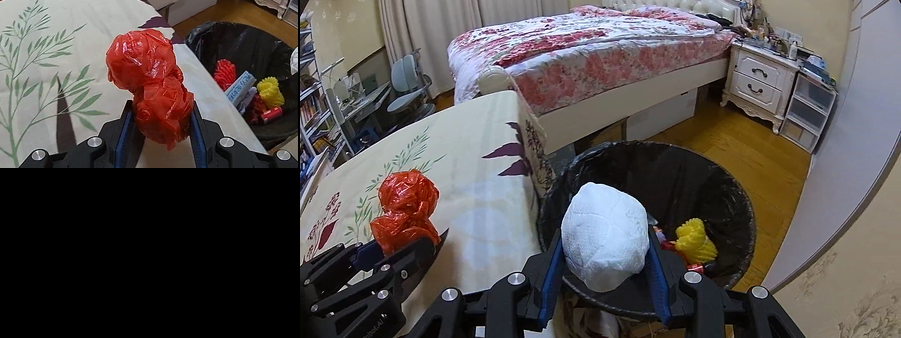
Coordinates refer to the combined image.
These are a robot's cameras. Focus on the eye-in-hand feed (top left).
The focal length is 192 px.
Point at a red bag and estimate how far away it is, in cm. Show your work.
Location: (149, 82)
Edge pixels: (127, 31), (174, 146)
Size in pixels = √((174 - 127)² + (146 - 31)²) = 124 px
Actual size ≈ 6.9 cm
Depth = focal length · actual size / size in pixels = 192 · 6.9 / 124 = 10.7 cm
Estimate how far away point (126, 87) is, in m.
0.106
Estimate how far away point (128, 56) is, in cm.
10.1
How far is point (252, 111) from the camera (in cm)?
32.8
